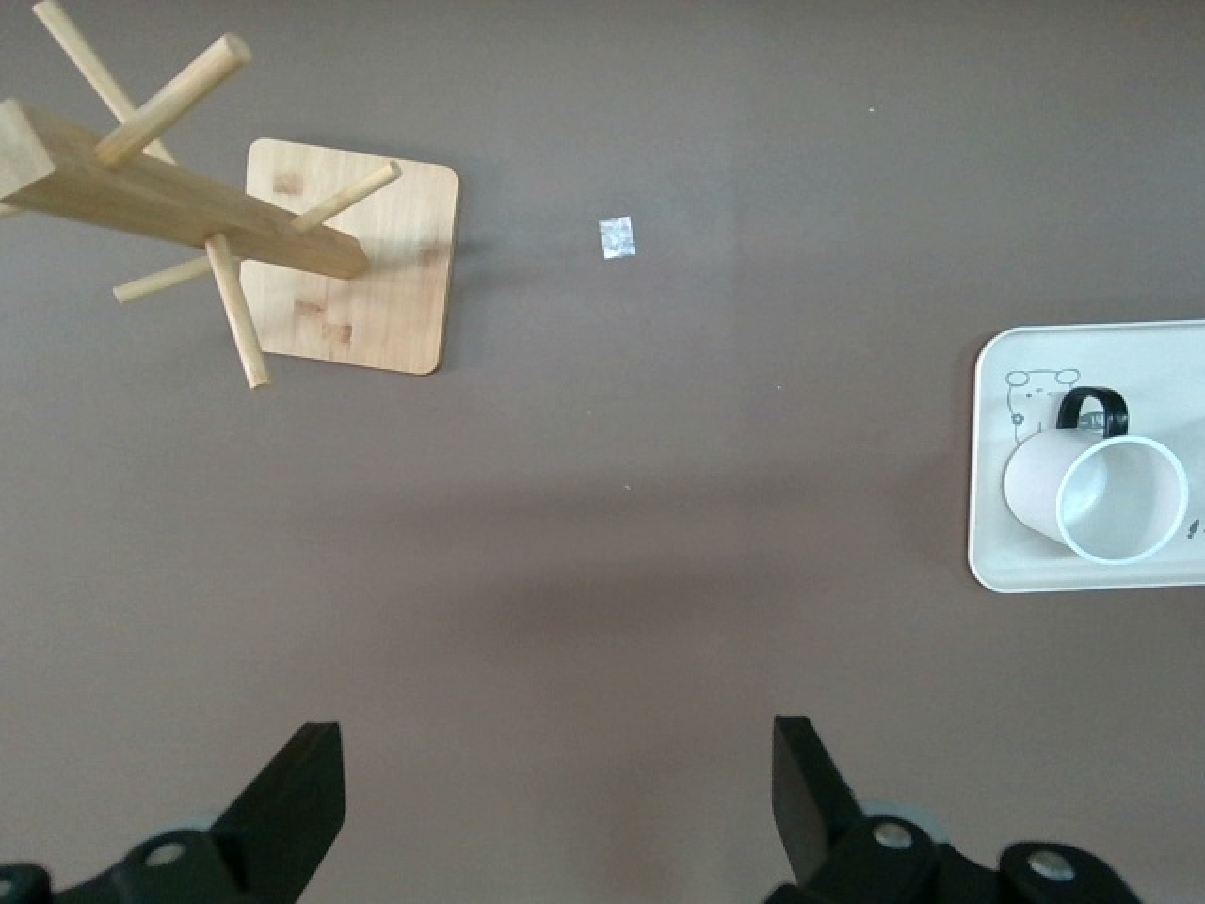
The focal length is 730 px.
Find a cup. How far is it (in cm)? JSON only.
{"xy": [1106, 494], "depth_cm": 59.5}
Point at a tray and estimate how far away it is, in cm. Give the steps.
Pixel: (1153, 362)
Opposite edges: (1086, 326), (1086, 588)
Apparent size = 588 - 326 = 262 px
Real size: about 21.8 cm
Distance from the camera = focal length * real size / apparent size = 730 * 21.8 / 262 = 60.7 cm
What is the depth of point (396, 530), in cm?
59.9
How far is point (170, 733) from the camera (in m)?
0.624
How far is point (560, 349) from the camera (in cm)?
57.9
